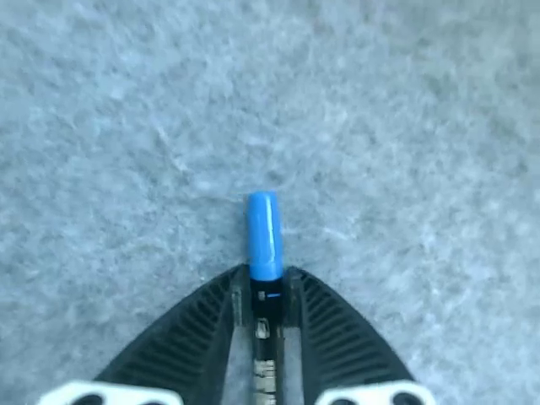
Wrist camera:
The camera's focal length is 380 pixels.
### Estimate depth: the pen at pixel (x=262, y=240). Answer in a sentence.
The depth of the pen at pixel (x=262, y=240) is 11.4 centimeters.

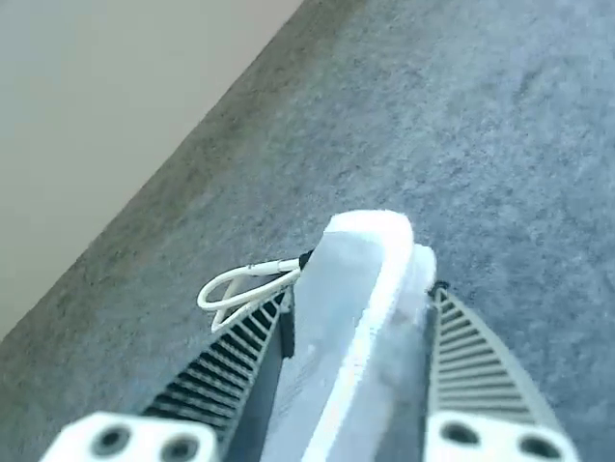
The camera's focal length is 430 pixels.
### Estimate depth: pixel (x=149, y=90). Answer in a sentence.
The depth of pixel (x=149, y=90) is 47.0 centimeters.

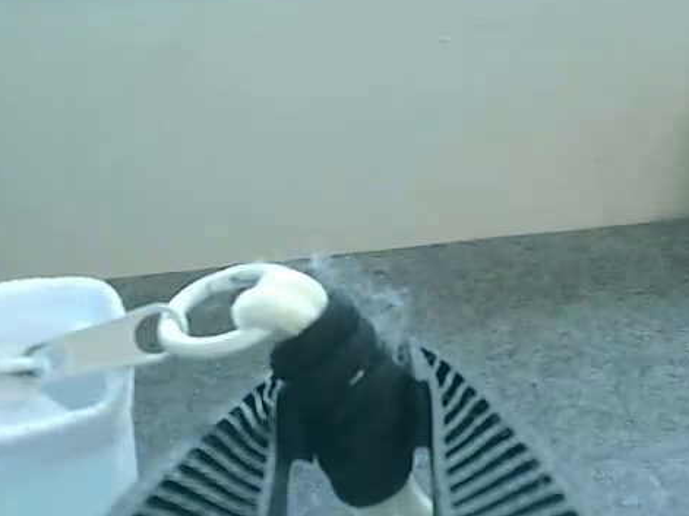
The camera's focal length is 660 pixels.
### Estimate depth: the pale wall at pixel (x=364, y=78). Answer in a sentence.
The depth of the pale wall at pixel (x=364, y=78) is 45.7 centimeters.

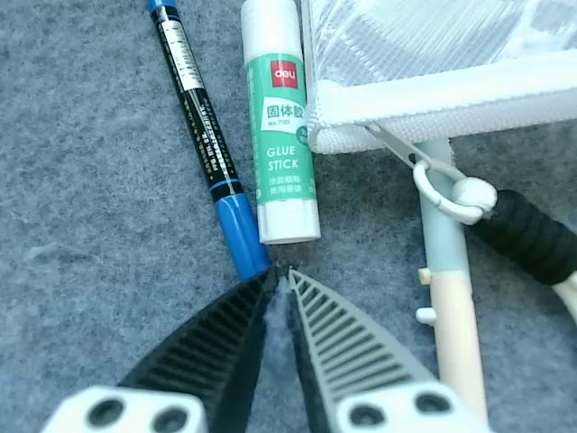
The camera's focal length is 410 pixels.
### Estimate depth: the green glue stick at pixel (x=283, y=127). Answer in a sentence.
The depth of the green glue stick at pixel (x=283, y=127) is 12.9 centimeters.

